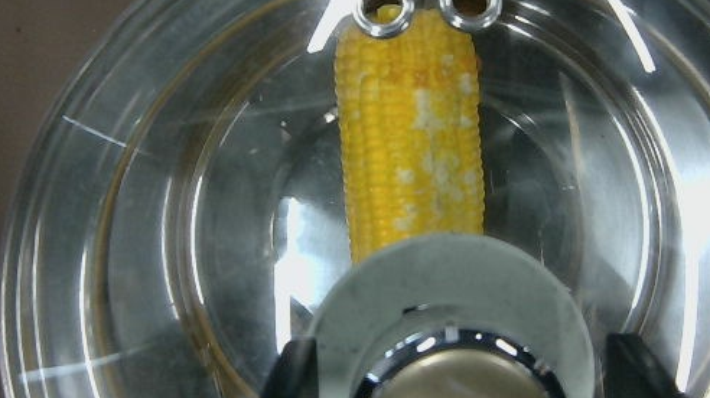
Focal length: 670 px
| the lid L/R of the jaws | right |
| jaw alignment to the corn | 1.2 centimeters left, then 6.0 centimeters up |
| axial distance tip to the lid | 8.9 centimeters |
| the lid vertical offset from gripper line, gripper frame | 3.2 centimeters up |
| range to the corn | 22.4 centimeters |
